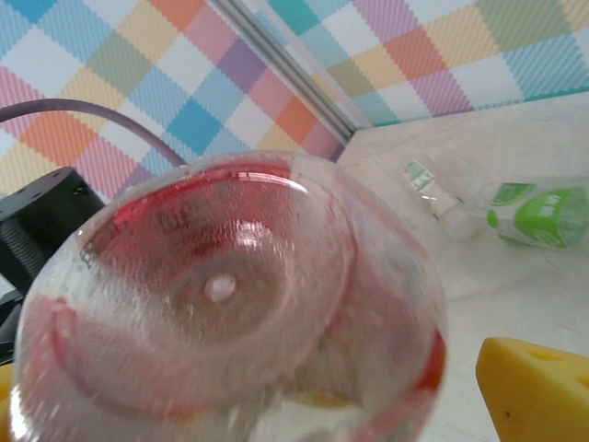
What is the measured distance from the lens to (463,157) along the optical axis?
563 millimetres

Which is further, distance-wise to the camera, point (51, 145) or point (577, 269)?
point (51, 145)

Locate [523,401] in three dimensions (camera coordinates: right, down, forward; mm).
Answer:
(50, 38, 76)

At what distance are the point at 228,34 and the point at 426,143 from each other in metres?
0.467

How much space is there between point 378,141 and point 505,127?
0.276m

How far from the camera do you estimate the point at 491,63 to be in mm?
538

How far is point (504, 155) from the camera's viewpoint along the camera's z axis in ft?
1.656

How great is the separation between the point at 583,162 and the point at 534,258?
0.438ft

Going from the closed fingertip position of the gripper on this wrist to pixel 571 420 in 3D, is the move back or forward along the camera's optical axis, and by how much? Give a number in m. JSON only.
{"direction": "back", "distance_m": 0.029}

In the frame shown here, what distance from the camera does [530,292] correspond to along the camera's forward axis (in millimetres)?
377

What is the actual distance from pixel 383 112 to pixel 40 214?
28.69 inches

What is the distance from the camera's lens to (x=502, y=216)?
0.390 m

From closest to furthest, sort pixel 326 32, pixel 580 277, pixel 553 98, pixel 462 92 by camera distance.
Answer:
1. pixel 580 277
2. pixel 553 98
3. pixel 462 92
4. pixel 326 32

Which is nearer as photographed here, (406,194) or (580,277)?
(580,277)

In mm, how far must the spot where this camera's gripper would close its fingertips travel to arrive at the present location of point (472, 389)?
352

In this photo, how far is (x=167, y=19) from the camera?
697 mm

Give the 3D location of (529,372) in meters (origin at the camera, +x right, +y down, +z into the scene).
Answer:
(0.049, 0.031, 0.074)

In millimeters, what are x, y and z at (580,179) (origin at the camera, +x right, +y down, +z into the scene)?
(331, -49, 408)

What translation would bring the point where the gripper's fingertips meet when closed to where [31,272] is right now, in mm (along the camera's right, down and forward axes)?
(-152, -6, 116)

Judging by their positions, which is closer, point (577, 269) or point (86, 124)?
point (577, 269)

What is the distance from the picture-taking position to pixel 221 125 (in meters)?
0.772

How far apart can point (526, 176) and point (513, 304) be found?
0.588 ft

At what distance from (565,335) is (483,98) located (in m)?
0.417

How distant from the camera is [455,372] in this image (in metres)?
0.384

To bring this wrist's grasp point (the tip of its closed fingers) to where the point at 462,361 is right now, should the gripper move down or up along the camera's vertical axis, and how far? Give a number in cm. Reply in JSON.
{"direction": "down", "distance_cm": 11.4}

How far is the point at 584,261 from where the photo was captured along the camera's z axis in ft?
1.170

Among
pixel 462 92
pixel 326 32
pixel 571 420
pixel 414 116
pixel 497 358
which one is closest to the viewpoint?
pixel 571 420
